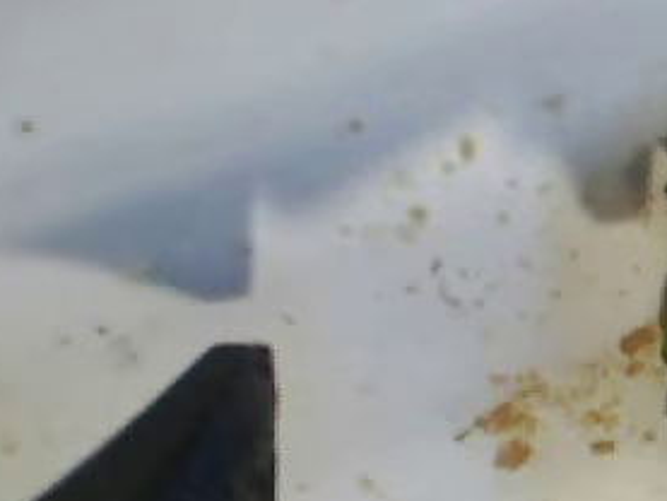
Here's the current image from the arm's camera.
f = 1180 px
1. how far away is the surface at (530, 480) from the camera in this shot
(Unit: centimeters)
Relative to the camera, the surface at (530, 480) sits at a depth of 17.2 cm.
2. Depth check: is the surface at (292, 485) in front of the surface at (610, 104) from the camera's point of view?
No.
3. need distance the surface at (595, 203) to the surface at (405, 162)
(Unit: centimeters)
The distance of the surface at (595, 203) from the surface at (405, 162) is about 2.6 cm.
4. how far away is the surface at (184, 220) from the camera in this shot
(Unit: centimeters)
Along the camera's viewing axis, the surface at (184, 220) is 14.4 cm out.
